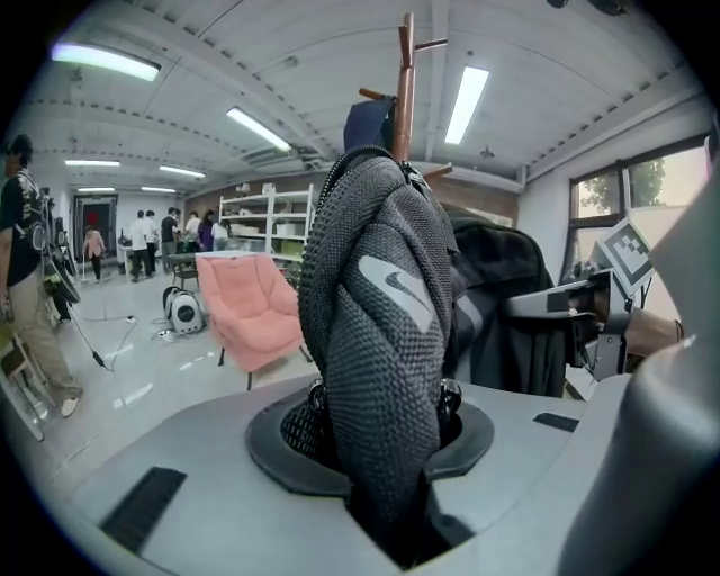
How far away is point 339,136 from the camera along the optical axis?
240.5cm

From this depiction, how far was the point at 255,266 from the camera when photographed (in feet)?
4.304

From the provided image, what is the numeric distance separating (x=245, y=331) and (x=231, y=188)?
179.52 inches

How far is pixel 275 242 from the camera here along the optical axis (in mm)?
3328

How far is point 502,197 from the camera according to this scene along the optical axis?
253.6cm

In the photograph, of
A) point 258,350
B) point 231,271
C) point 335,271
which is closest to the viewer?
point 335,271

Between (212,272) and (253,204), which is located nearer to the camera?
(212,272)

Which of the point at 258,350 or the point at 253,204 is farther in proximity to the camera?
the point at 253,204

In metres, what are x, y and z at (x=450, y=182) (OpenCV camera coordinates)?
(1.656, -1.991, 2.727)

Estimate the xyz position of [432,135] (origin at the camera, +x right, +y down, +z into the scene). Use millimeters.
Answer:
(980, -2155, 1832)

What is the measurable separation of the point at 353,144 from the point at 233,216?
14.390ft

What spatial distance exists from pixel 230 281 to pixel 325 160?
10.340 feet

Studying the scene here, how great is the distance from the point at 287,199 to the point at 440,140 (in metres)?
3.076

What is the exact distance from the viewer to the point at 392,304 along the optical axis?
0.056 meters

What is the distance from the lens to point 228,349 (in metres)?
0.931

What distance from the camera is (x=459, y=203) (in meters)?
2.777

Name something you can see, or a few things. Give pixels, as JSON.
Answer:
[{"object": "fat mesh strap", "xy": [383, 304]}]

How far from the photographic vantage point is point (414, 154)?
2.508m
